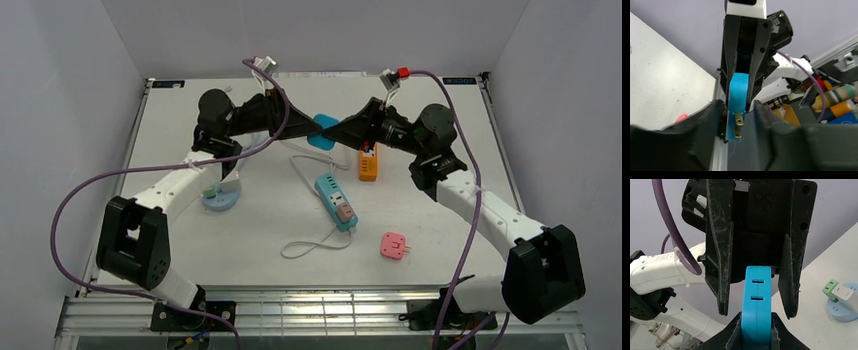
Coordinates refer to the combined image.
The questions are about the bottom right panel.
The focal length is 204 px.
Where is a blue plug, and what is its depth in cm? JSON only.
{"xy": [757, 291], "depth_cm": 12.3}
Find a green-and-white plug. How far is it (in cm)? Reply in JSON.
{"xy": [839, 293], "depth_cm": 45.9}
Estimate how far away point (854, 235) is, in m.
0.675
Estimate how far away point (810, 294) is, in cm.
66.6
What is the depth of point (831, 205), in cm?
71.4
